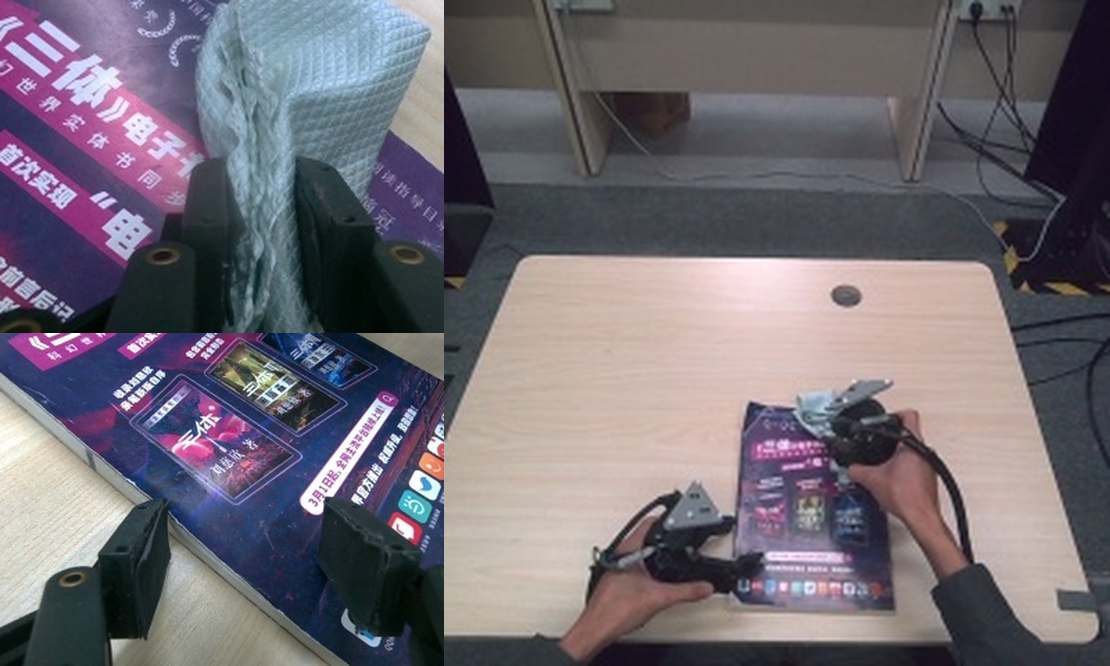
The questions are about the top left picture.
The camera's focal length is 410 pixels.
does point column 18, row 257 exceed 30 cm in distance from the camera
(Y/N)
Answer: N
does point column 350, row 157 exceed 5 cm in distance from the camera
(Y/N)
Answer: Y
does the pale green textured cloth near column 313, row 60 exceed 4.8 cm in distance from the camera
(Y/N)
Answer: Y
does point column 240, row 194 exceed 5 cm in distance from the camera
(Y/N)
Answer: Y
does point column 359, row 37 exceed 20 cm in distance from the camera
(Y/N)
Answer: N
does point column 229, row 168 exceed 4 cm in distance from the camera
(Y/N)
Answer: Y
